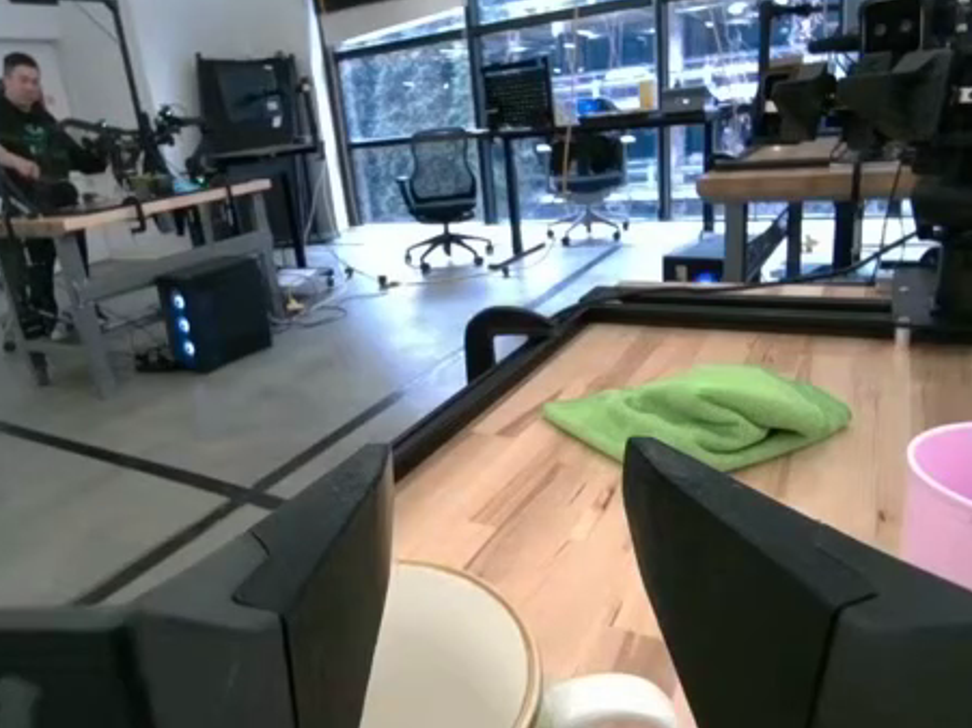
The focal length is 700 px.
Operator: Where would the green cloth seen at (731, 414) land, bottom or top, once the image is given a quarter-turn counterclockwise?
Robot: top
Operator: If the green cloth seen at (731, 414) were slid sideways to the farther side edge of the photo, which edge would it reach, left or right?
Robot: left
